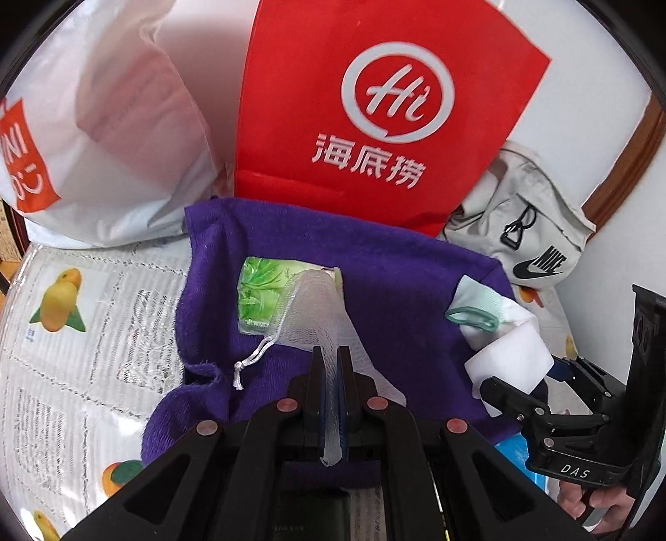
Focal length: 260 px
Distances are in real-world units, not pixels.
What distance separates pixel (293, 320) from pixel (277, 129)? 14.6cm
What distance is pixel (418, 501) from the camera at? 3.9cm
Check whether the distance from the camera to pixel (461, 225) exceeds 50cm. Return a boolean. false
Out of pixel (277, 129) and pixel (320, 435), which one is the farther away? pixel (277, 129)
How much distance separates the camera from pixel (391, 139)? 17.3cm
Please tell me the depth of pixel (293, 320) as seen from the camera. 14.4cm
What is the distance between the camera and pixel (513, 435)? 15.5cm
